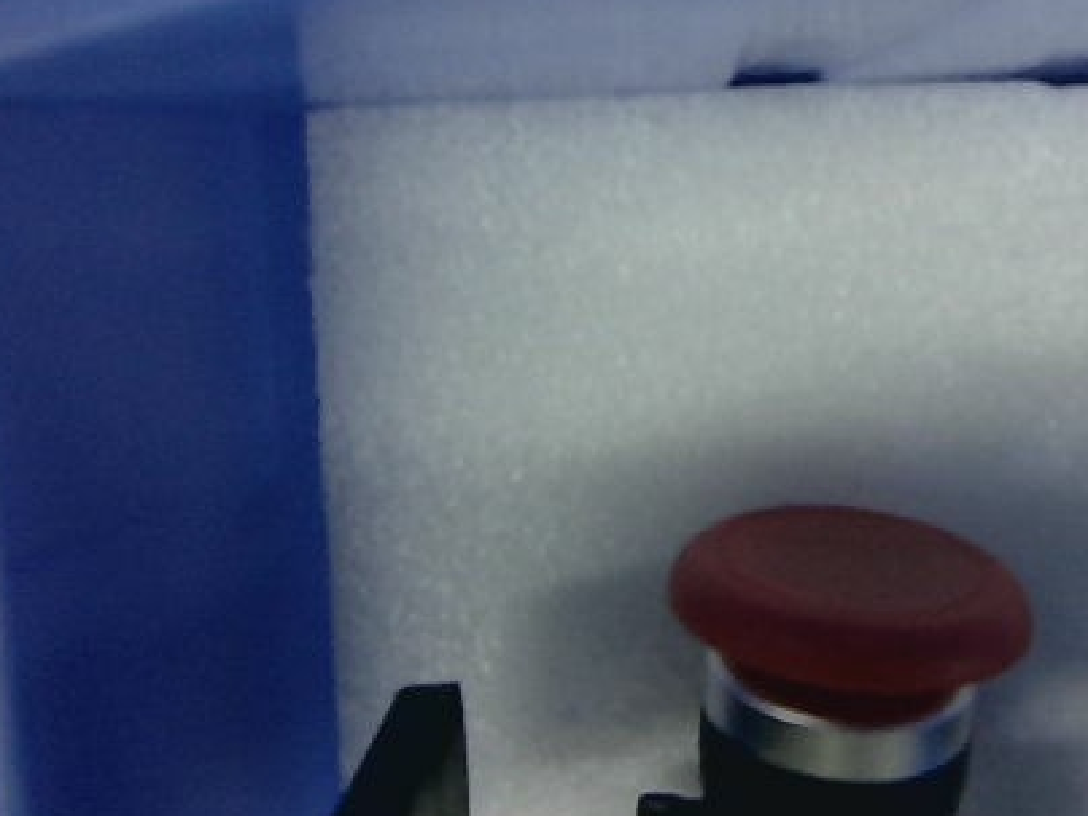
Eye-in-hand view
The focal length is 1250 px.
the red button at x=846, y=612 width across	3.8 centimeters
range to the red button at x=846, y=612	12.8 centimeters
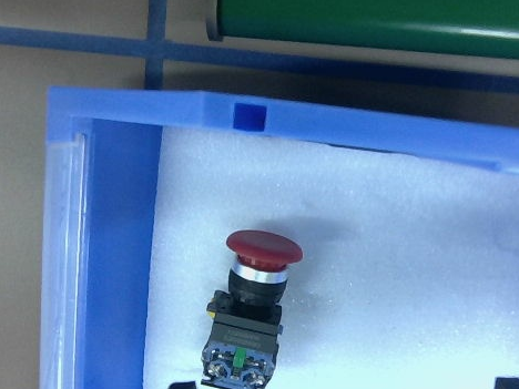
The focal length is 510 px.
range to the red button at x=263, y=251	24.6 centimeters
